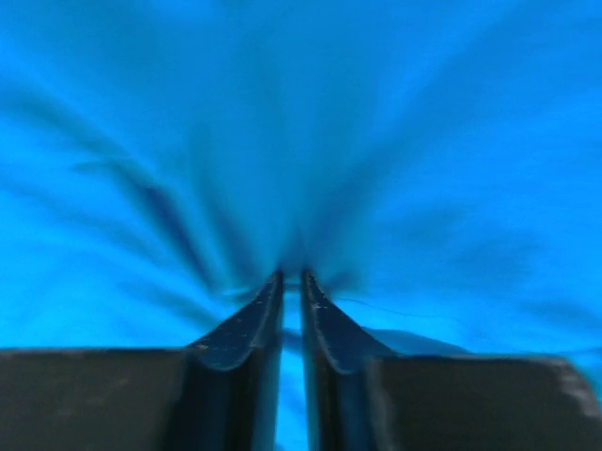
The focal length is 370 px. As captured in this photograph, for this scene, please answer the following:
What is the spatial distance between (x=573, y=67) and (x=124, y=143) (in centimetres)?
13.8

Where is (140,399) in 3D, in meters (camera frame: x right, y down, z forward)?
(-0.013, 0.014, 0.031)

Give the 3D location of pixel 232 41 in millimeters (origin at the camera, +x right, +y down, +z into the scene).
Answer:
(-19, -54, 105)

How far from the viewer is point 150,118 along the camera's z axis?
0.12 metres

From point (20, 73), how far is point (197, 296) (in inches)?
4.02

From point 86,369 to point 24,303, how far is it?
7.43 inches

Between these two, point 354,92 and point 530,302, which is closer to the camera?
point 354,92

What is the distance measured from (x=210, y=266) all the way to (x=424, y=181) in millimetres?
90

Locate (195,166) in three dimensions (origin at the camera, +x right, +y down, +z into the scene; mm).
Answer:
(-37, -21, 128)

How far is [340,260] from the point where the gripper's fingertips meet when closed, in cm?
2.1

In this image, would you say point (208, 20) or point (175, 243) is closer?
point (208, 20)

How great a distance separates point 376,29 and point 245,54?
37mm

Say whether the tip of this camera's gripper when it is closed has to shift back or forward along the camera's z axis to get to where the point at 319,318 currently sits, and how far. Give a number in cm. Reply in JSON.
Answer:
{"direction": "back", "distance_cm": 5.4}

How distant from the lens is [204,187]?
0.13m

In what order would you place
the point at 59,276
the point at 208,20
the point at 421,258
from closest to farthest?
1. the point at 208,20
2. the point at 421,258
3. the point at 59,276

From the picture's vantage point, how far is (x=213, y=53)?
4.21 inches

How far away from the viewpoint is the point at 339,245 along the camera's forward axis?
140 millimetres

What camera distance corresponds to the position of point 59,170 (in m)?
0.13

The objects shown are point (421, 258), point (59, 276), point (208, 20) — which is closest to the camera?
point (208, 20)

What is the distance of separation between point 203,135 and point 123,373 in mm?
101

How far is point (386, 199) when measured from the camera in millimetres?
128

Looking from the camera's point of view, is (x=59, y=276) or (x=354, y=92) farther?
(x=59, y=276)

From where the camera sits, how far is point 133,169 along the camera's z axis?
13.1 centimetres

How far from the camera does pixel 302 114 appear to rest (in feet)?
0.38

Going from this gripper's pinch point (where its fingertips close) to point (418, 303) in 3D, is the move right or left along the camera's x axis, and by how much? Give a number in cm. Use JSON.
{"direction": "right", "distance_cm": 5.2}

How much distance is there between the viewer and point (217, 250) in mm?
147

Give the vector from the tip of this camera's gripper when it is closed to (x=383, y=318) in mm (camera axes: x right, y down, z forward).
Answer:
(39, 19, 11)
